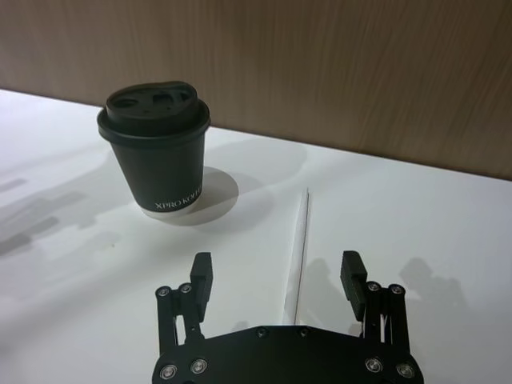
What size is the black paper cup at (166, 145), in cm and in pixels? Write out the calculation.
Actual span ≈ 11.3 cm
Edges: (135, 85), (195, 200)
Span in the image = √((195 − 135)² + (200 − 85)²) = 130 px
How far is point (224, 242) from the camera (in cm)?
28.4
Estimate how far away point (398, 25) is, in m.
0.309
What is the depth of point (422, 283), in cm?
26.1
